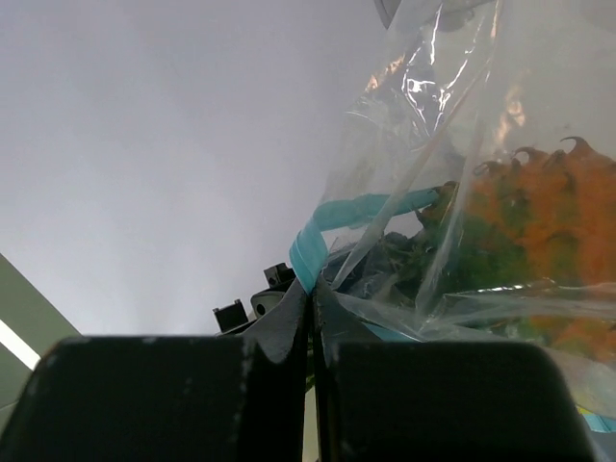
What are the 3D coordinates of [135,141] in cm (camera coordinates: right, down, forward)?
(-31.0, -14.6, 65.7)

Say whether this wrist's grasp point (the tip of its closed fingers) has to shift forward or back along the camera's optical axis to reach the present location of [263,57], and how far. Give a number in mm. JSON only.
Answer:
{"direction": "forward", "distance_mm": 503}

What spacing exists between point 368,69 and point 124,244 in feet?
1.843

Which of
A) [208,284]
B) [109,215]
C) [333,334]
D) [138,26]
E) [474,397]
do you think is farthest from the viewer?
[208,284]

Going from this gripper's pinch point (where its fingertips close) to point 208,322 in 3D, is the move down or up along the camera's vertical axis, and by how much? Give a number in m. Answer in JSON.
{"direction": "down", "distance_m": 0.195}

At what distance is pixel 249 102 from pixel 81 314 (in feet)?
1.784

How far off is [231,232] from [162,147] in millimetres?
200

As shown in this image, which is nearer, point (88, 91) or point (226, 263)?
point (88, 91)

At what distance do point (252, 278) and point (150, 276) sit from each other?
7.98 inches

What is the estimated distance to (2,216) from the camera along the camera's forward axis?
66.0cm

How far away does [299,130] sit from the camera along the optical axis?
703 millimetres

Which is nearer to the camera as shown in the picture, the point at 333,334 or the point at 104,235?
the point at 333,334

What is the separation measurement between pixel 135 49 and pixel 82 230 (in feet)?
1.108

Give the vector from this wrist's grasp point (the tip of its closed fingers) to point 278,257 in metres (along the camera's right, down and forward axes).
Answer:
(-0.069, 0.050, 0.632)

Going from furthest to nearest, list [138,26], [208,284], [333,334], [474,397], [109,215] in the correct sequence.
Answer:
[208,284], [109,215], [138,26], [333,334], [474,397]

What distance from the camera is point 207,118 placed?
2.197ft

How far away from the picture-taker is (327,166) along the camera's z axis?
73.2 cm

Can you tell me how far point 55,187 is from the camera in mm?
658

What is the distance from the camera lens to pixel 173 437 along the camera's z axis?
0.095ft

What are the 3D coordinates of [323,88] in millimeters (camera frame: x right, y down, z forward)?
(21, -248, 686)

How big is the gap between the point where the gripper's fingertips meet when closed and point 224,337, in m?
0.115

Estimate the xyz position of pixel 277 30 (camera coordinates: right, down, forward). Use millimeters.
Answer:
(-59, -330, 641)

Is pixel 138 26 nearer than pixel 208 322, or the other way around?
pixel 138 26

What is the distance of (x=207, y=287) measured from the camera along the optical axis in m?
0.777

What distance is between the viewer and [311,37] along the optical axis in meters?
0.652

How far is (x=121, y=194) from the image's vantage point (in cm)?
68.4

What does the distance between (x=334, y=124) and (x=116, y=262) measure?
496mm
